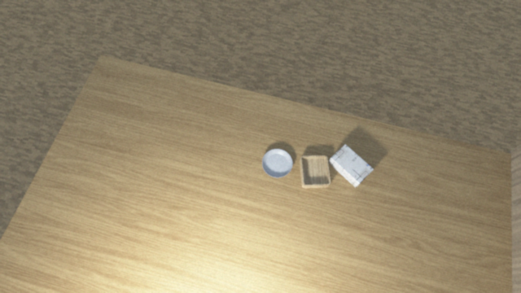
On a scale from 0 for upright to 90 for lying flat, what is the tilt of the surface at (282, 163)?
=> Approximately 90°.
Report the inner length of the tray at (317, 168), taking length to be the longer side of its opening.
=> Approximately 8.0 cm.
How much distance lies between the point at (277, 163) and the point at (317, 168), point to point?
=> Approximately 11.2 cm.
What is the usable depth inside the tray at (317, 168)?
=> Approximately 1.9 cm.
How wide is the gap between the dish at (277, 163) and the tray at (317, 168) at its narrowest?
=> Approximately 2.2 cm.
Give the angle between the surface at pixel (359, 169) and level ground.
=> Approximately 0°.
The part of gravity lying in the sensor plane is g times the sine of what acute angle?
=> Approximately 23°.
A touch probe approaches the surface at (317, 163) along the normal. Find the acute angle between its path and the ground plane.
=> Approximately 90°.
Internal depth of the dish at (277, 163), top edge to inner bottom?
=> Approximately 1.2 cm.
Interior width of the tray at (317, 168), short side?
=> Approximately 6.9 cm.
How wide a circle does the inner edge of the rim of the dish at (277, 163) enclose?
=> Approximately 8.3 cm.
